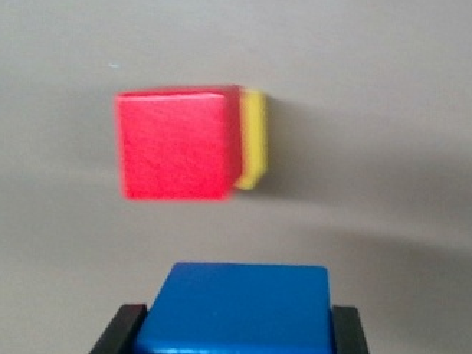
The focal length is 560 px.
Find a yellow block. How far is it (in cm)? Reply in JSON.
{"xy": [261, 146], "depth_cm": 32.0}
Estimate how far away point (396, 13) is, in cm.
31.5
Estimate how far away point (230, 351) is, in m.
0.136
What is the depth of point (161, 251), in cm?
35.6
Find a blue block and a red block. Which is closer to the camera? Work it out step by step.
Blue block: at (235, 340), depth ≈ 13.9 cm
Red block: at (180, 147), depth ≈ 24.1 cm
Comparison: 13.9 < 24.1
Closer to the camera: blue block
